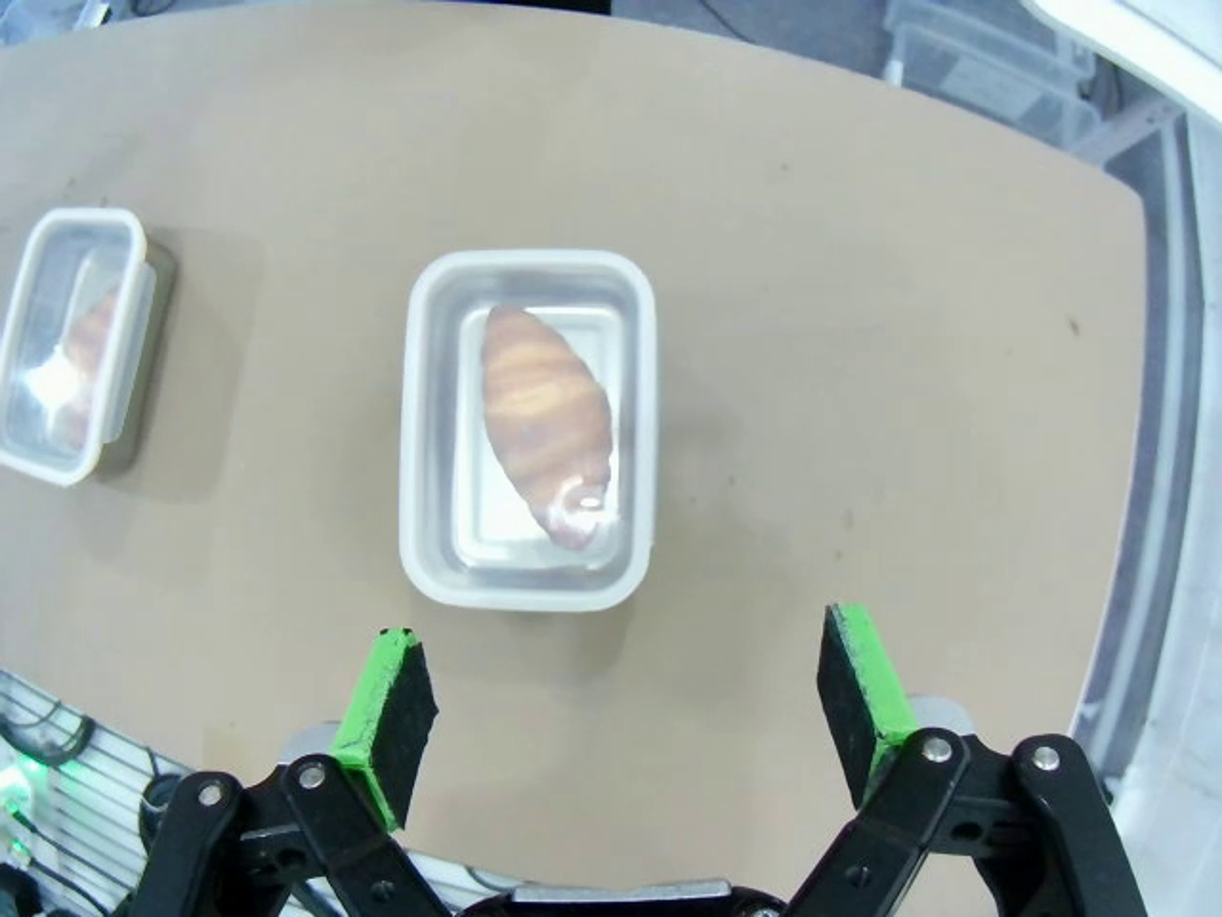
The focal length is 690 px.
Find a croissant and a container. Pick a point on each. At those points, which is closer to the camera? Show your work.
Croissant: at (545, 402), depth ≈ 37.6 cm
Container: at (478, 545), depth ≈ 41.6 cm
Depths: 37.6 < 41.6
Closer to the camera: croissant
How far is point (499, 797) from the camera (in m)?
0.416
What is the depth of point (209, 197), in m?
0.421
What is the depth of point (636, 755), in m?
0.415
